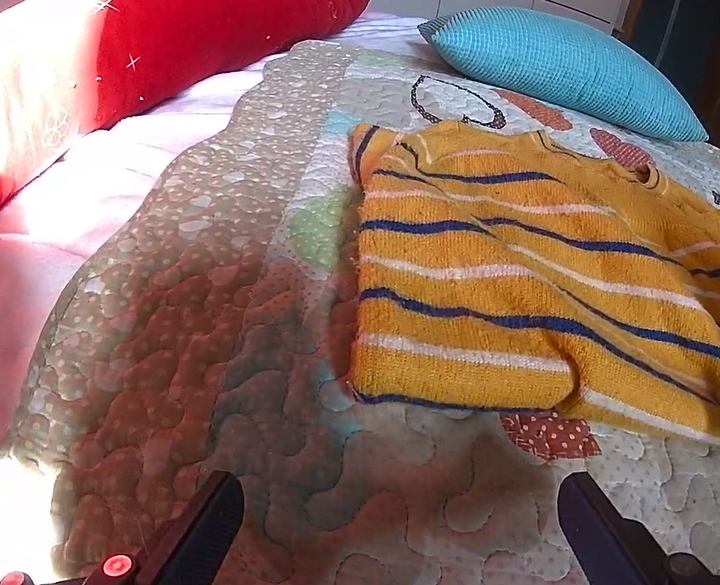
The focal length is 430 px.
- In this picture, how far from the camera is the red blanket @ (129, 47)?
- 30.5 cm
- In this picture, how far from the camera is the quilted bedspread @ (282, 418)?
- 14.4 cm
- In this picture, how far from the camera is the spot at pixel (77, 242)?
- 21.6 cm
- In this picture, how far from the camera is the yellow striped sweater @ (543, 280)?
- 14.7 cm
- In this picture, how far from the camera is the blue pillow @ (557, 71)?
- 46.2 cm
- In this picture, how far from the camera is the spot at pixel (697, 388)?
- 14.6 cm
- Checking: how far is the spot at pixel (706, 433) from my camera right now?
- 12.9 cm
